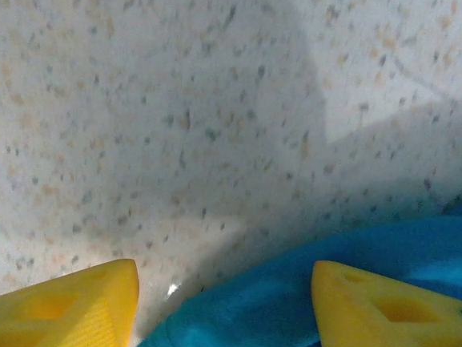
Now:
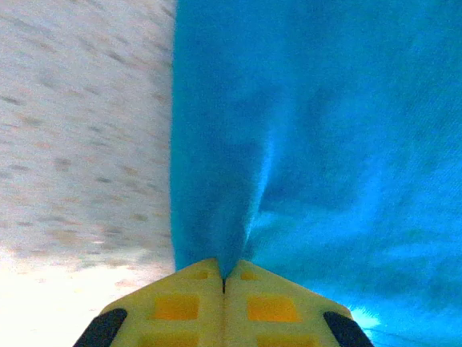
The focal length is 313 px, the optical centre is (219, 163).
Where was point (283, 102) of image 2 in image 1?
out of view
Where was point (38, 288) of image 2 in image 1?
out of view
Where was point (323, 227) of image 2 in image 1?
out of view
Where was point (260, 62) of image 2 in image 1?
out of view
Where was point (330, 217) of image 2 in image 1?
out of view
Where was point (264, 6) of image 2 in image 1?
out of view
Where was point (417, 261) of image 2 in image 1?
out of view
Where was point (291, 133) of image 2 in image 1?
out of view
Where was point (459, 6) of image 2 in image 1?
out of view
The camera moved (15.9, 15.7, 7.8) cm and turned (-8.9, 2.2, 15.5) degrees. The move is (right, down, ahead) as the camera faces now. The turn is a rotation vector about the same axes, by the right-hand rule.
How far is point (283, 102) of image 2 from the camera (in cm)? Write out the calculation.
Same point in image 1: out of view, so can't triangulate
Estimated depth: about 9.6 cm
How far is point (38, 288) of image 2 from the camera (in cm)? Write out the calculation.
Same point in image 1: out of view, so can't triangulate
Estimated depth: about 10.3 cm
